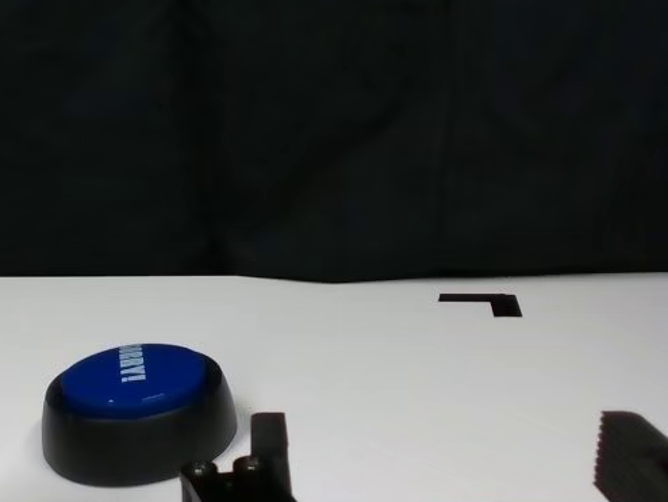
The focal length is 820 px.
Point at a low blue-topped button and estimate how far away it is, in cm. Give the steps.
Position in the image: (137, 412)
Edge pixels: (42, 423), (231, 404)
Size in pixels = sqrt((231 - 42)^2 + (423 - 404)^2) = 190 px
Actual size: about 8.3 cm
Distance from the camera = focal length * actual size / size in pixels = 820 * 8.3 / 190 = 35.8 cm
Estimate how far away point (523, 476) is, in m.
0.327
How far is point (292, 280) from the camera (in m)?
0.584
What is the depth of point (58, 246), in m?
0.626
